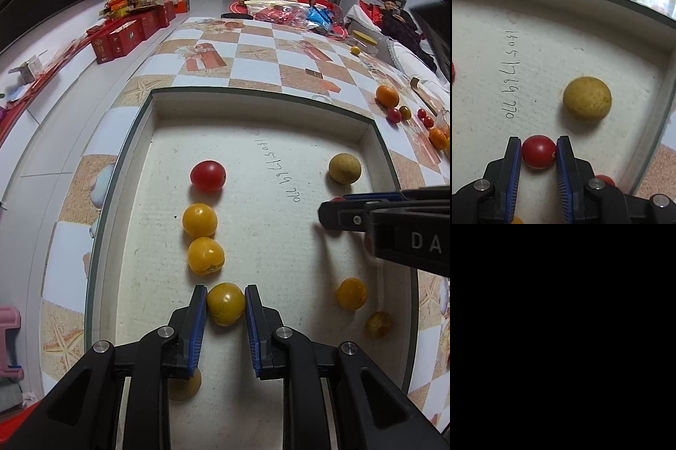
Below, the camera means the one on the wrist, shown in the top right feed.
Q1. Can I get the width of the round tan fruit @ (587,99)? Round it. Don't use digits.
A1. three centimetres

